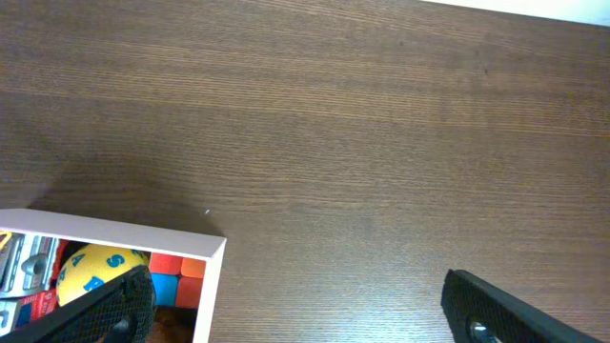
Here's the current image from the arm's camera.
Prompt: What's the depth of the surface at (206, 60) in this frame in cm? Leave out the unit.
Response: 31.9

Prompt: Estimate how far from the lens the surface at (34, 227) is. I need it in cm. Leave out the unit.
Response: 20.5

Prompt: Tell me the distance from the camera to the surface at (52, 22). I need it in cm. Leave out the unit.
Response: 29.9

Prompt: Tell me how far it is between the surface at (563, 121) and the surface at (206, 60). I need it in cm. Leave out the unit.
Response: 43.0

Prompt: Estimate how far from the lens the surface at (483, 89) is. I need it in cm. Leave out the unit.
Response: 36.5

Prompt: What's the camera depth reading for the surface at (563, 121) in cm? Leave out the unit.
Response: 37.8

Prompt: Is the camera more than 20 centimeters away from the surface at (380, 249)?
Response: Yes.

